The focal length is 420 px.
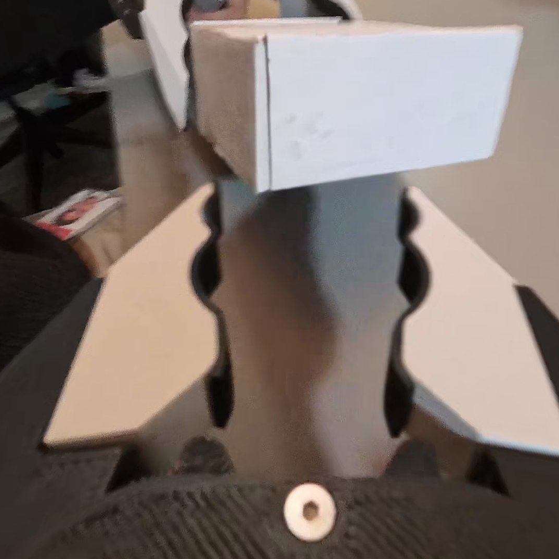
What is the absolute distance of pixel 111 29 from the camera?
0.438 meters

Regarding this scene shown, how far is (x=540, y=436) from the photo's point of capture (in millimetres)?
63

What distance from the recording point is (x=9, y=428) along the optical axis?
70 millimetres

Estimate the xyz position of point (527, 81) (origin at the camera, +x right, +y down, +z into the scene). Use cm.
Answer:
(17.1, -13.7, 25.6)

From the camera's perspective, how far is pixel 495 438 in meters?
0.063

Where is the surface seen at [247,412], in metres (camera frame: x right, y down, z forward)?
(-0.012, 0.056, 0.200)

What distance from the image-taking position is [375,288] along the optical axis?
21.3cm

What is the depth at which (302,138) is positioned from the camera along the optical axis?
0.141 m

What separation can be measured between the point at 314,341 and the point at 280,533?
15.6 cm

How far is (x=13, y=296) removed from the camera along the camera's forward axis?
28.2 centimetres

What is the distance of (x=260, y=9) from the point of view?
392mm

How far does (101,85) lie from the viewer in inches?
48.76

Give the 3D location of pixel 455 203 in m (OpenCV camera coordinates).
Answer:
(0.101, -0.045, 0.225)
